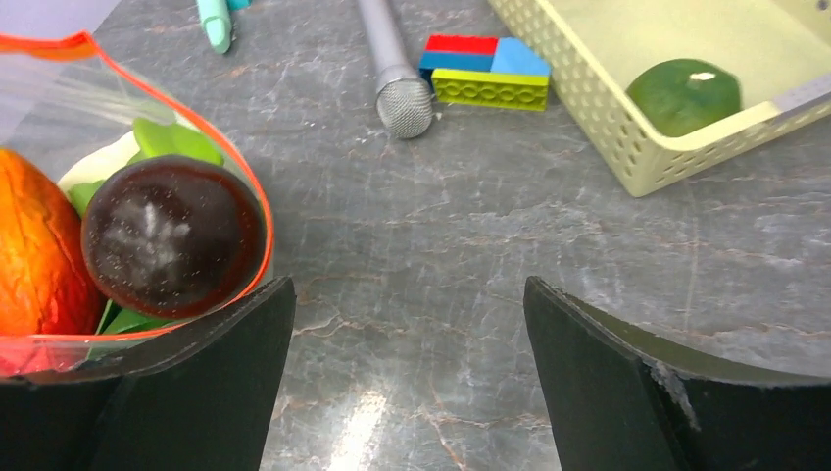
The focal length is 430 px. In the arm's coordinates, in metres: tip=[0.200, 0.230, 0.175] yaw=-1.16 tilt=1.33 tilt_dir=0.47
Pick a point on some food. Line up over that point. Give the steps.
Food: pixel (53, 299)
Where the gripper would land: (465, 359)
Gap right in the picture ≈ -0.158 m
Gap up in the picture ≈ 0.003 m
Picture right, in the arm's axes = (cos(yaw), sin(yaw)) = (cos(-1.16), sin(-1.16)) = (0.399, -0.917)
Picture up, in the arm's axes = (-sin(yaw), cos(yaw)) = (0.917, 0.399)
Move = gap right · picture right + gap up · picture up = -0.158 · (0.399, -0.917) + 0.003 · (0.917, 0.399) = (-0.060, 0.146) m
New position = tip + move = (0.200, 0.230) + (-0.060, 0.146) = (0.140, 0.376) m
Length of the move = √((-0.060)² + 0.146²) = 0.158 m
Lined up before moving (within 0.02 m)? 0.158 ≥ 0.02, so no
